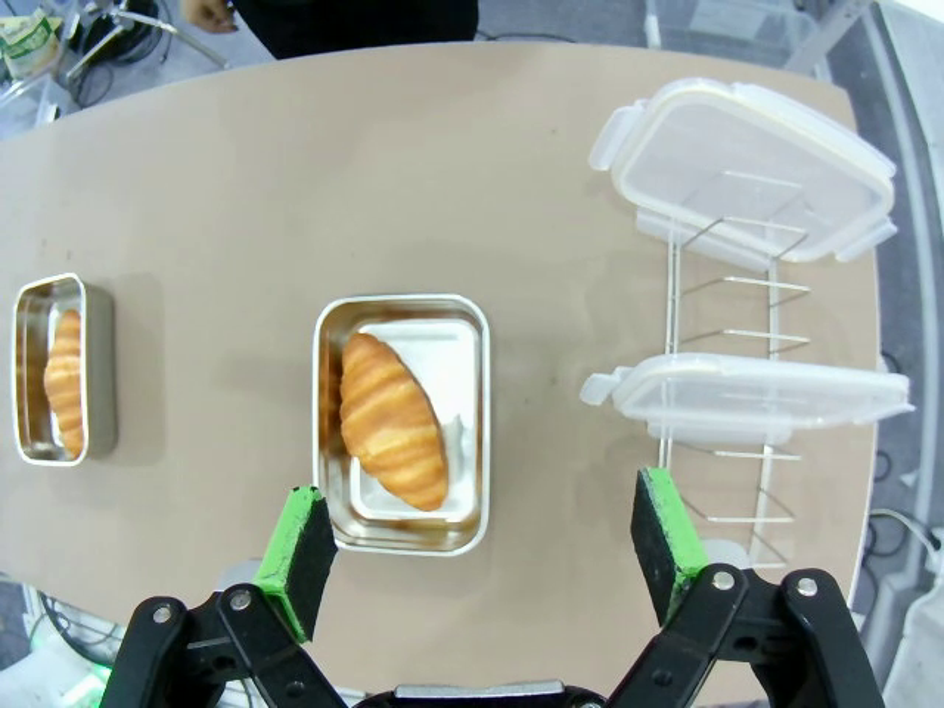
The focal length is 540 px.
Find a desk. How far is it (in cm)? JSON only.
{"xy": [223, 177], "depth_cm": 44.9}
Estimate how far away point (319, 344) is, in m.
0.38
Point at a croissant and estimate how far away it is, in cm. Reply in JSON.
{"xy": [394, 421], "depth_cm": 38.2}
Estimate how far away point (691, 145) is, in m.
0.30
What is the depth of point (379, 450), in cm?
38.1
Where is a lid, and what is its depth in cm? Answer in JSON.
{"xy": [745, 148], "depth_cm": 28.3}
